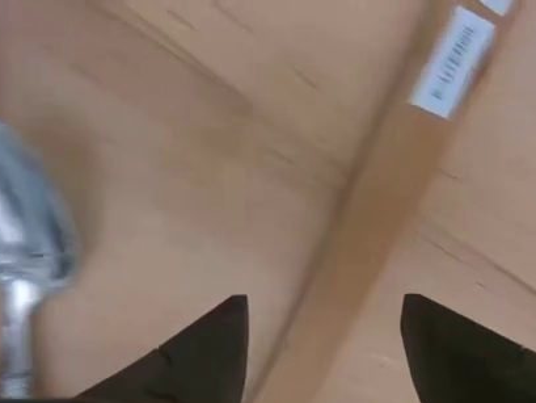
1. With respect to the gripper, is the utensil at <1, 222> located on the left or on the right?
left
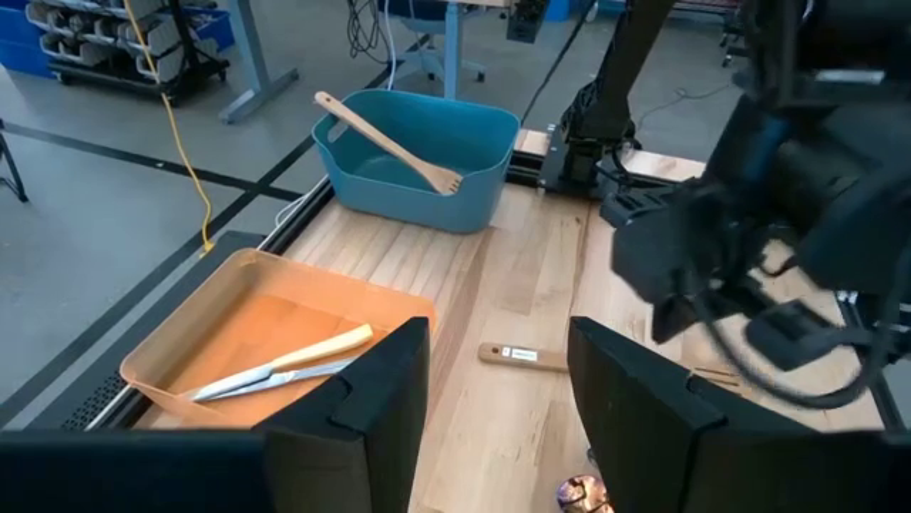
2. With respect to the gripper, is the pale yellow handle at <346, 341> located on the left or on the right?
left
